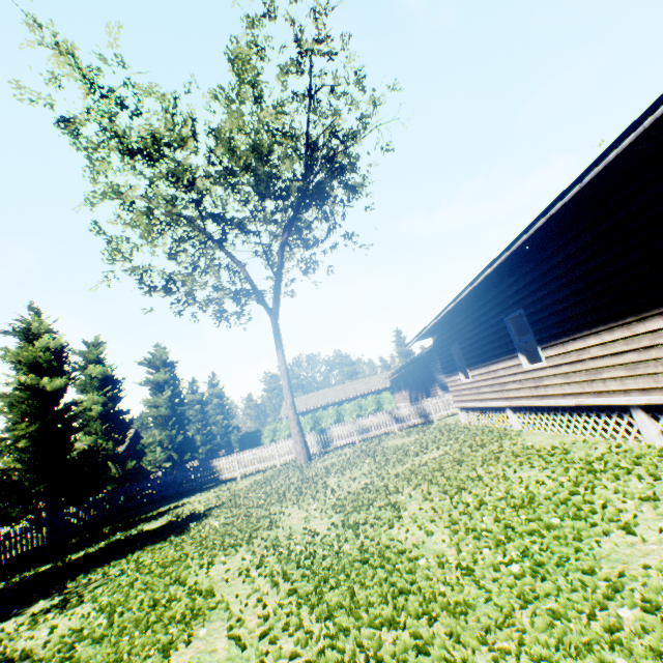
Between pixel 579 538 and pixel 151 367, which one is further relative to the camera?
pixel 151 367

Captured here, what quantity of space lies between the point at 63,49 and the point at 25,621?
1707 centimetres

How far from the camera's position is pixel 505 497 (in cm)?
568

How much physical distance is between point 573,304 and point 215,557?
30.6ft

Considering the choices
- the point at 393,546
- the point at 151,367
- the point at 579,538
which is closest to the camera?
the point at 579,538

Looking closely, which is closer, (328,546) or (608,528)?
(608,528)

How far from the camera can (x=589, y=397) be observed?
7.31 metres

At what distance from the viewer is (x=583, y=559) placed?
361 centimetres

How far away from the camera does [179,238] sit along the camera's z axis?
1919 centimetres

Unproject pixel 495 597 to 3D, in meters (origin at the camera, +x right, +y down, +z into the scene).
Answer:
(1.72, 2.78, 3.47)

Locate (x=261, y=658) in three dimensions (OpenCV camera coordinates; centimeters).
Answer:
(-73, 339, 344)

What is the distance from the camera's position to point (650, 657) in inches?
93.0

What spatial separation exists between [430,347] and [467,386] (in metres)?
10.8

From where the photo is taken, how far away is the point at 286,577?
5109mm

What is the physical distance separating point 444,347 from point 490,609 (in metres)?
12.7

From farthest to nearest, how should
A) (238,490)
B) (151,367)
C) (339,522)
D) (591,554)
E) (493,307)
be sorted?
(151,367)
(238,490)
(493,307)
(339,522)
(591,554)

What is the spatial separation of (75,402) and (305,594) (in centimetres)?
2028

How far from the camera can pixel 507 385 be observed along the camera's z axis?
421 inches

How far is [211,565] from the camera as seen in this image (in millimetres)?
6605

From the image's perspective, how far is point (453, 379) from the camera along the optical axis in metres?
15.4

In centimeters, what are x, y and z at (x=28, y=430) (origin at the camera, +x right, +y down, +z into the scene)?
(-1521, 497, 1664)

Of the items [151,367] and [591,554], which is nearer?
[591,554]

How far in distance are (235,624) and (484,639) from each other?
10.2ft
